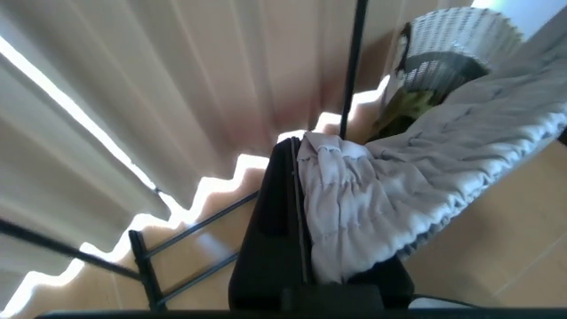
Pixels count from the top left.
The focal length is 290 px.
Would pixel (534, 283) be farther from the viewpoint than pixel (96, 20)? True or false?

True.

